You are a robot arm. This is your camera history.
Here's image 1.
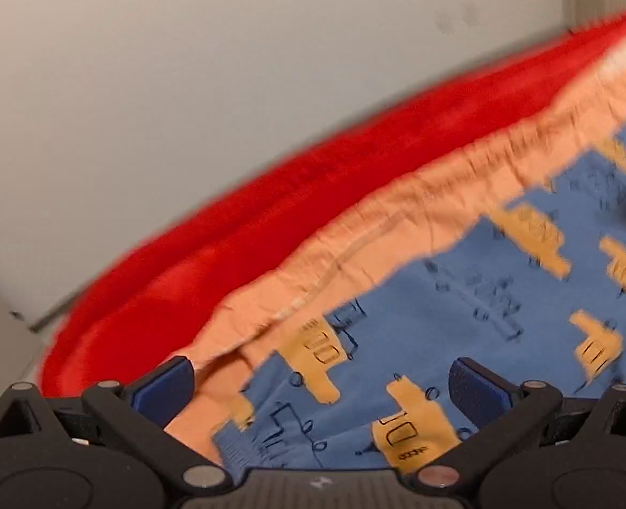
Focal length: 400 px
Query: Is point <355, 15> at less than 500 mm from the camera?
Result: no
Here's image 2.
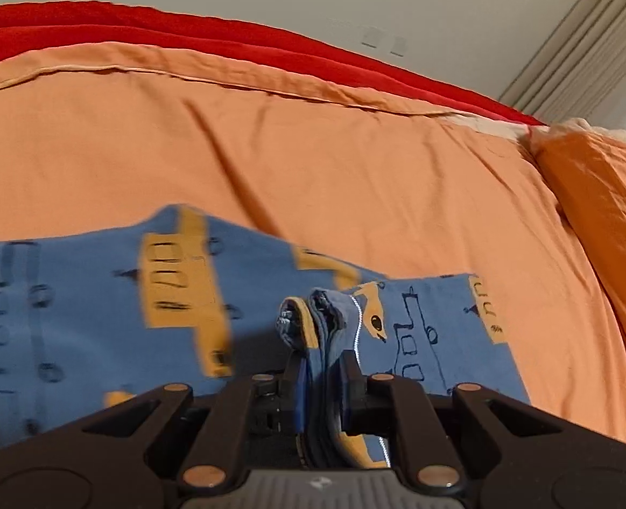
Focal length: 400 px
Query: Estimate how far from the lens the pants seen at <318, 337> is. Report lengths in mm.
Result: 135
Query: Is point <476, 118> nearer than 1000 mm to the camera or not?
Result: yes
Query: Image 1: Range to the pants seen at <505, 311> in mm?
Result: 252
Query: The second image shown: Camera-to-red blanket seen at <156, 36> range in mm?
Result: 344
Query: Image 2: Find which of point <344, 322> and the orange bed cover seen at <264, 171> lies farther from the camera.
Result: orange bed cover seen at <264, 171>
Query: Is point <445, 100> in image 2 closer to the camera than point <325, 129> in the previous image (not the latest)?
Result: yes
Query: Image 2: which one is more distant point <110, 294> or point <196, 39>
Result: point <196, 39>
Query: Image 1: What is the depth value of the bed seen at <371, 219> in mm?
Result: 368
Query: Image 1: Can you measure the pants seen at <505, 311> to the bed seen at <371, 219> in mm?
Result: 158
